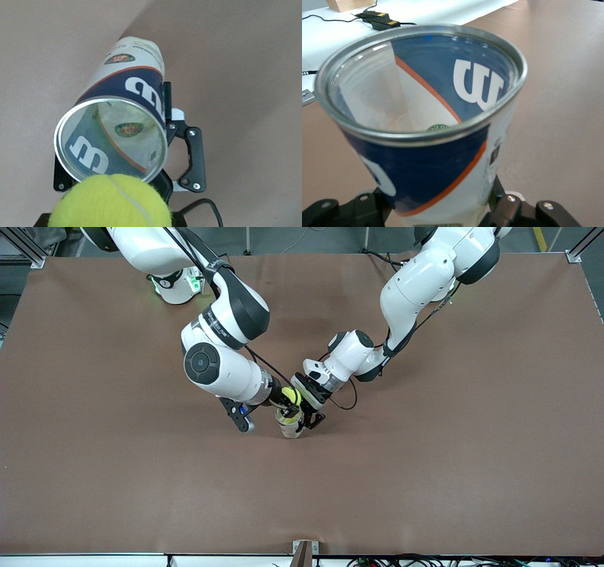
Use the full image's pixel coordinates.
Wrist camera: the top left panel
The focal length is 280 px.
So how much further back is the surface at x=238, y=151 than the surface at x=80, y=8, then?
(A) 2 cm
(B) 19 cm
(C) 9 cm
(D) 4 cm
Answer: C
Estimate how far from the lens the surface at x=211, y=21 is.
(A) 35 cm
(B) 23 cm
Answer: A
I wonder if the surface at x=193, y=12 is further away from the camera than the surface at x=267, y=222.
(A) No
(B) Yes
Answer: A
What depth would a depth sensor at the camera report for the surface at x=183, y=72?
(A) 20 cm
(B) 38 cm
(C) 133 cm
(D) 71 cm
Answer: B
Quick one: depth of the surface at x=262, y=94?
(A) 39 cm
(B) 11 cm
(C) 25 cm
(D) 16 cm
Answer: A
